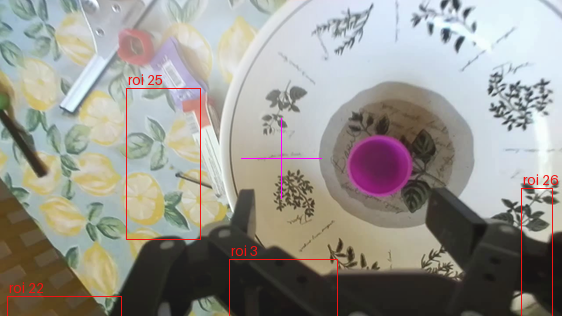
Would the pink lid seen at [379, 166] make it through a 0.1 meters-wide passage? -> Yes
